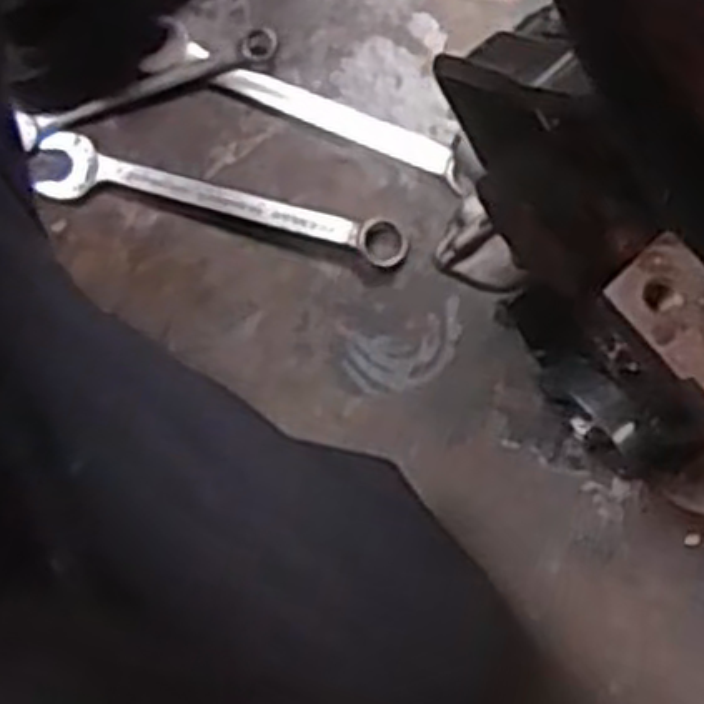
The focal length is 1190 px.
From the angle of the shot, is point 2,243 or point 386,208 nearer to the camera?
point 2,243

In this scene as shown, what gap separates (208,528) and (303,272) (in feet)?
1.136

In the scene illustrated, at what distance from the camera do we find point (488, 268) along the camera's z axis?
0.644m

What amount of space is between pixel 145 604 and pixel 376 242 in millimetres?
398

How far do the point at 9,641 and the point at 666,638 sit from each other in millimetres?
498

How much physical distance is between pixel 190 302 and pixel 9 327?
1.150 feet

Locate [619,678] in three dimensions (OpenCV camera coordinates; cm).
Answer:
(18.4, 22.3, 83.9)

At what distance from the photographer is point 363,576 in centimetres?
57.4

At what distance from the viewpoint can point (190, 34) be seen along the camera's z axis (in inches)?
34.28

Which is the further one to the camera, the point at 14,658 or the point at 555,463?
the point at 555,463

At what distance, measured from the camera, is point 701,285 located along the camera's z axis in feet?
1.137

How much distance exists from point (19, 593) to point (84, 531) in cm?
3.4

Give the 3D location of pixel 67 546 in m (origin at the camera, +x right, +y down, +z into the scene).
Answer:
(-0.113, 0.077, 0.482)

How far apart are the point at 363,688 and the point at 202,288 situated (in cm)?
35.6

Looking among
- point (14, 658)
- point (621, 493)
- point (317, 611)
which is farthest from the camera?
point (621, 493)

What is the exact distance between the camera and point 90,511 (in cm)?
49.2

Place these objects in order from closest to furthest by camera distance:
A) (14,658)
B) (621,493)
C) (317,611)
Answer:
(14,658) < (317,611) < (621,493)

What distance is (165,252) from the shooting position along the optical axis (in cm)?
85.1

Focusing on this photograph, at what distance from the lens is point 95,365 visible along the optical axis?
1.696 feet

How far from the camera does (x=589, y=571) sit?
2.787 feet

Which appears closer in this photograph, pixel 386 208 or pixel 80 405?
pixel 80 405

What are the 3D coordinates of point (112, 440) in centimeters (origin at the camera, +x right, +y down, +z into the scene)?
(-10.1, 3.7, 51.0)

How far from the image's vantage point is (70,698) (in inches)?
19.77
